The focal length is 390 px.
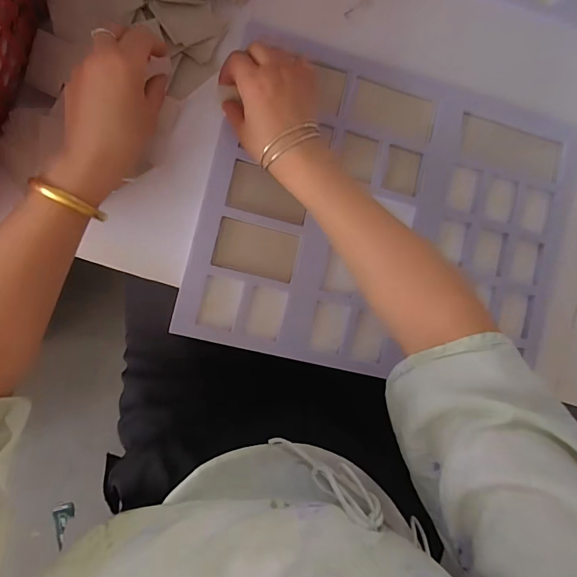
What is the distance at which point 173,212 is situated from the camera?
40.8cm

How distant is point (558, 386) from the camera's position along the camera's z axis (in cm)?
50.1

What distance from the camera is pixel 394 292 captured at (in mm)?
321

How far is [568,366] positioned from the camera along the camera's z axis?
1.654 feet

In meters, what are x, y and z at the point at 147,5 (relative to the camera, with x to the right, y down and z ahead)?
(-0.143, -0.287, 0.375)

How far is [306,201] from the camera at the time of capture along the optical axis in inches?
13.53

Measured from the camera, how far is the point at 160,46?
317 mm

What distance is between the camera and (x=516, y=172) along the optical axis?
1.538 ft

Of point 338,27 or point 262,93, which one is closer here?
point 262,93

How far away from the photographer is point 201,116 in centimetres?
41.1

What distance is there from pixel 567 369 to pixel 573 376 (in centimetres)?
1.4

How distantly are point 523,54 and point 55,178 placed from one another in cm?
53.1

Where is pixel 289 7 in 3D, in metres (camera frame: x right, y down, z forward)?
(0.001, -0.317, 0.425)

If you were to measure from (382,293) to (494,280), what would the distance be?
0.23 metres

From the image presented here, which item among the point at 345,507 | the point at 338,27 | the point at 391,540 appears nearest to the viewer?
the point at 391,540

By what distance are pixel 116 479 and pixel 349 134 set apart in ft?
1.62

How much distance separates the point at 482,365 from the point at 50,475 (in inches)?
49.71

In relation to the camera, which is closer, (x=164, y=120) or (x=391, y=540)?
(x=391, y=540)

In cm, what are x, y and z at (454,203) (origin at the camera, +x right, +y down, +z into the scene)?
(19.4, -10.1, 46.5)

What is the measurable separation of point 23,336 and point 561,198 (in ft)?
1.92

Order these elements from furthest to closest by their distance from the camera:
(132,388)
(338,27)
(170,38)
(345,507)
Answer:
(132,388)
(338,27)
(170,38)
(345,507)

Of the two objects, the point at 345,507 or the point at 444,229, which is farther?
the point at 444,229

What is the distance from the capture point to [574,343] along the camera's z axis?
50.7 centimetres
